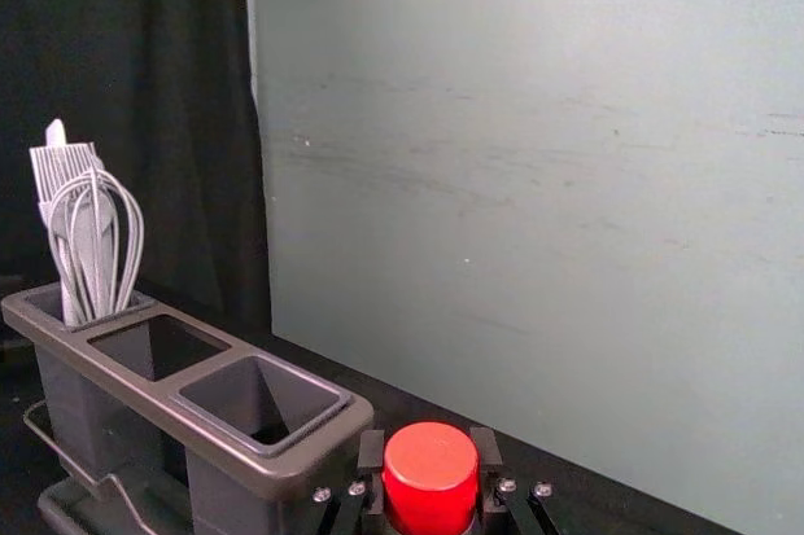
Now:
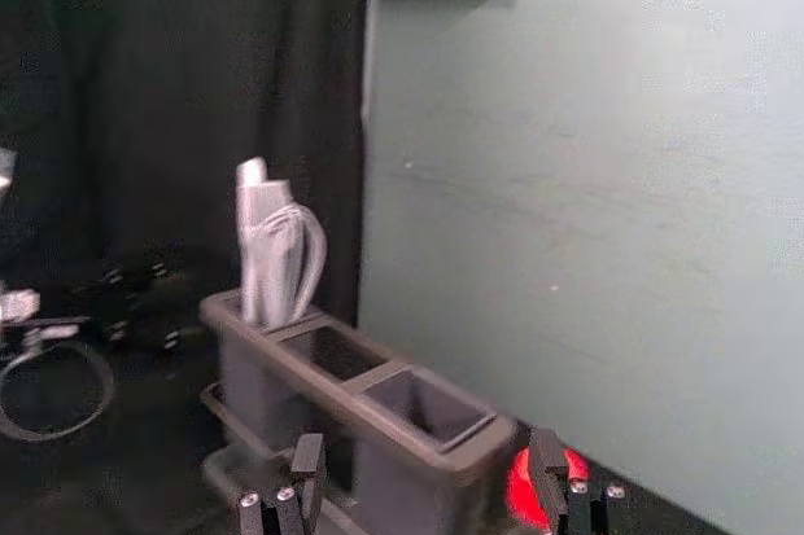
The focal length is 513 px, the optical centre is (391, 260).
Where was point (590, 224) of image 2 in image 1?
[496, 189]
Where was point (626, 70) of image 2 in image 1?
[517, 21]
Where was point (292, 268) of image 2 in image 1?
[108, 247]
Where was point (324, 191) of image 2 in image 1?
[218, 178]
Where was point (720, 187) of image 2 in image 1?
[619, 137]
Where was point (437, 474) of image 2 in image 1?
[262, 490]
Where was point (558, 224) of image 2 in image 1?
[464, 192]
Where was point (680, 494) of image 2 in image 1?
[607, 458]
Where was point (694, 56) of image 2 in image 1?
[582, 1]
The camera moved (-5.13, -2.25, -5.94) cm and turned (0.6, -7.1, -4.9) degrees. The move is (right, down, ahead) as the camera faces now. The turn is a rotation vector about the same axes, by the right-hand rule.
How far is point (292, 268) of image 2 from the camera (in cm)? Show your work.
In image 1: (108, 247)
Lens distortion: small
Corrected for the turn = (108, 247) rotated by (-0.6, 7.1, 4.9) degrees = (188, 233)
Parallax in x = 188 - 292 = -104 px
Pixels from centre = 188 - 391 = -203 px
Depth = (focal length * move right - pixels from centre * move ahead) / parallax = (513 * (-5.13) - (-203) * (-5.94)) / (-104) = (-2631.69 - 1205.82) / (-104) = -3837.51 / (-104) = 36.9 cm
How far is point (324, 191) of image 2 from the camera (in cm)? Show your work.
In image 1: (218, 178)
Lens distortion: small
Corrected for the turn = (218, 178) rotated by (-0.6, 7.1, 4.9) degrees = (293, 175)
Parallax in x = 293 - 324 = -31 px
Pixels from centre = 293 - 391 = -98 px
Depth = (focal length * move right - pixels from centre * move ahead) / parallax = (513 * (-5.13) - (-98) * (-5.94)) / (-31) = (-2631.69 - 582.12) / (-31) = -3213.81 / (-31) = 103.7 cm
